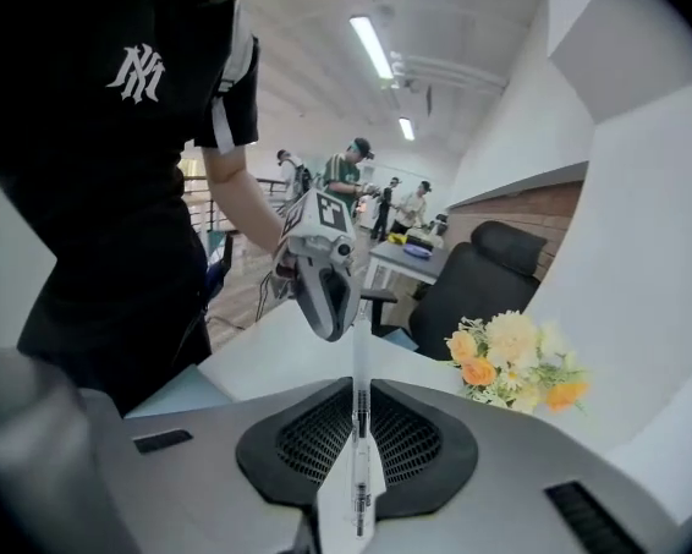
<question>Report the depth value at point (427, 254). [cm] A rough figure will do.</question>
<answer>approximately 134 cm</answer>
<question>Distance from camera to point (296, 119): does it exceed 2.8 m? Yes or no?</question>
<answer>yes</answer>
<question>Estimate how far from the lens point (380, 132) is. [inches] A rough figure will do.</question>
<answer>approximately 153 in</answer>
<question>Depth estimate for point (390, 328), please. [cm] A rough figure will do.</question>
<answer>approximately 99 cm</answer>
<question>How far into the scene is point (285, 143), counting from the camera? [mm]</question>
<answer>approximately 4107 mm</answer>
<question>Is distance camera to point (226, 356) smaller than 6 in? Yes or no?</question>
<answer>no</answer>
